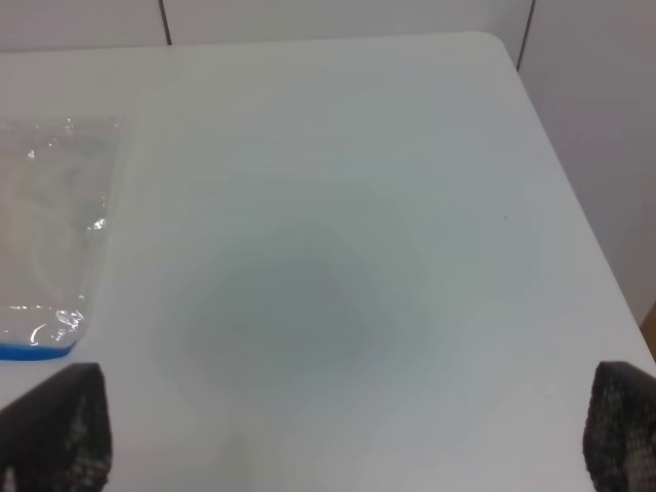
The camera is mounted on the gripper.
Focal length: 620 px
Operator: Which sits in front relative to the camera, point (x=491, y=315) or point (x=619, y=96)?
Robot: point (x=491, y=315)
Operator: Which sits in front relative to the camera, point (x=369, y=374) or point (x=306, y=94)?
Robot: point (x=369, y=374)
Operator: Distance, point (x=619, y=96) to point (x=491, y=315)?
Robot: about 0.553 metres
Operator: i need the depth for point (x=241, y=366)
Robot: about 0.422 metres
